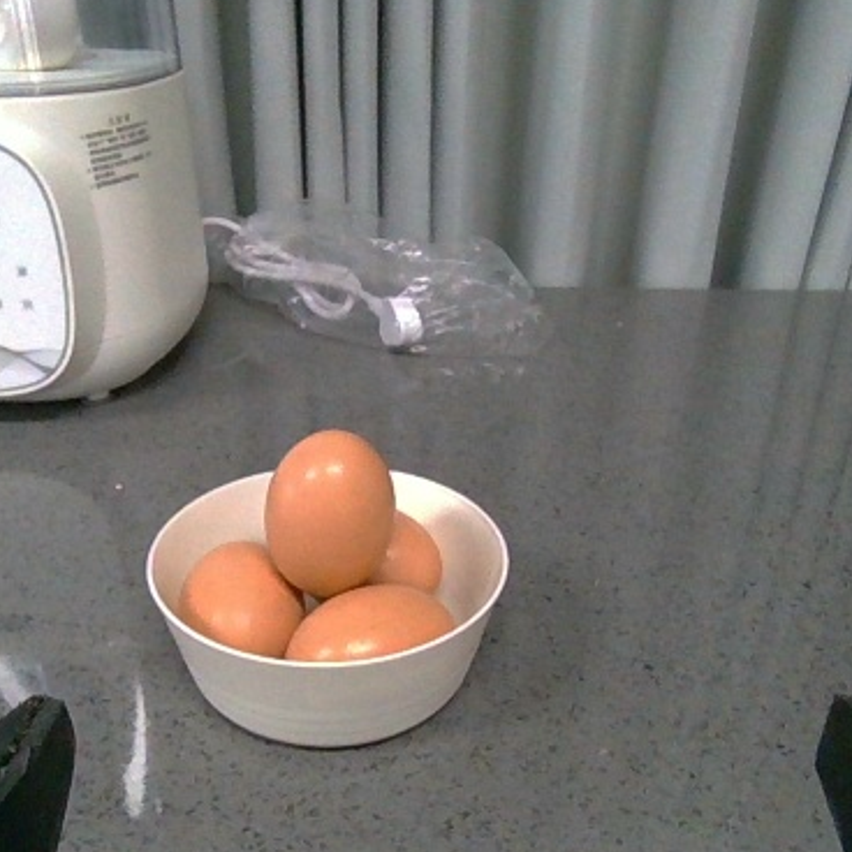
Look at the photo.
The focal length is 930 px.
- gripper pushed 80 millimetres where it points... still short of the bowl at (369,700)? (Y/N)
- Y
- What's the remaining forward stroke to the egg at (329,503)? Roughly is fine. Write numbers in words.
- one hundred seventy-four millimetres
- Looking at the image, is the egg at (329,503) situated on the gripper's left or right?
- left
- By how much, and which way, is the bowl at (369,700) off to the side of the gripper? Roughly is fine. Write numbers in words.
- four millimetres left
